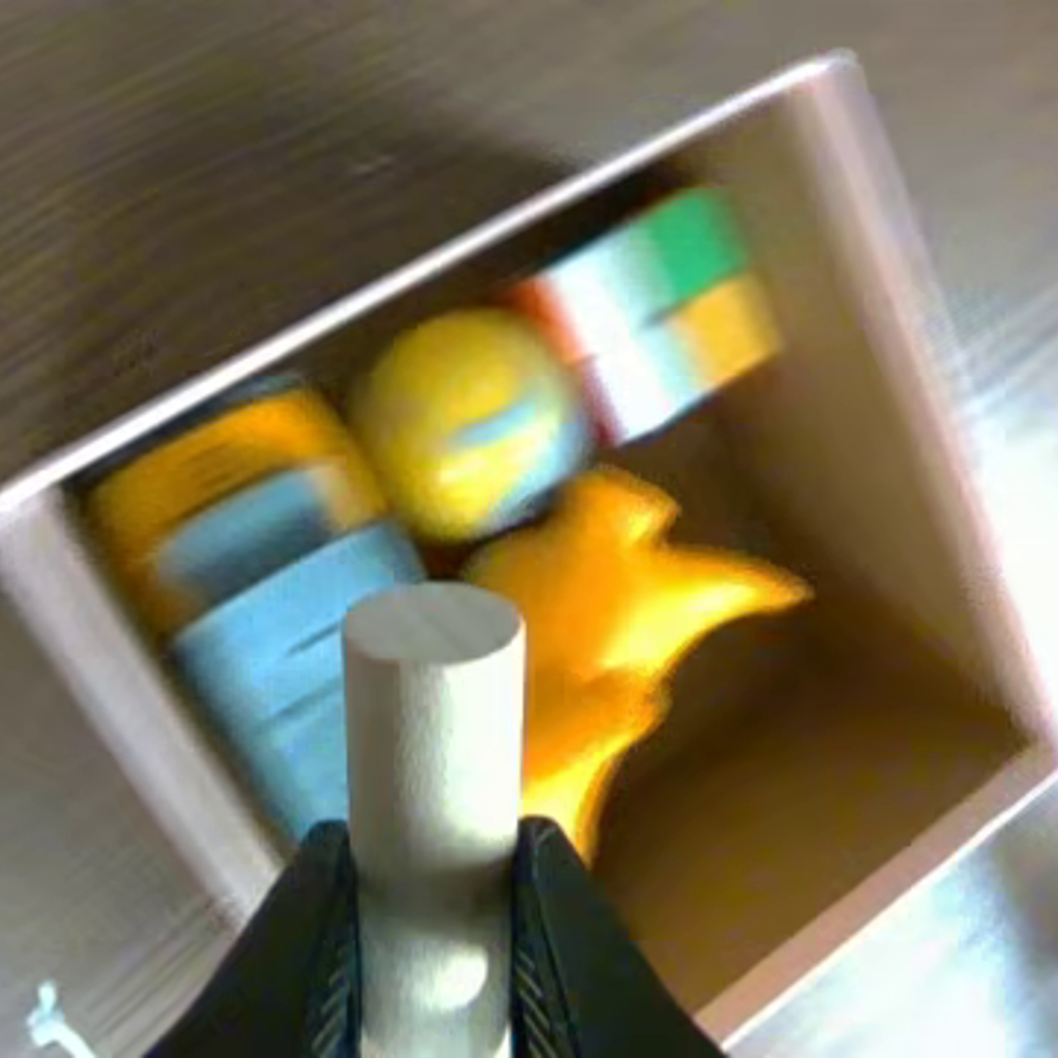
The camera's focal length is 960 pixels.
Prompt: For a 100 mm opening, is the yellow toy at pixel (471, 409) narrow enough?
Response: Yes

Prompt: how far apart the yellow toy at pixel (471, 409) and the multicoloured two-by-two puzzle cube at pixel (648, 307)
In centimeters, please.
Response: Approx. 5.6 cm

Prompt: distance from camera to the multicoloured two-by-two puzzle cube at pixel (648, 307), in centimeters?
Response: Approx. 24.6 cm

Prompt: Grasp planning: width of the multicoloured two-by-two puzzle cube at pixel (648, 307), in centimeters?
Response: Approx. 5.6 cm

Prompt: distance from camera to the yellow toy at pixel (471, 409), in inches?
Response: Approx. 9.1 in

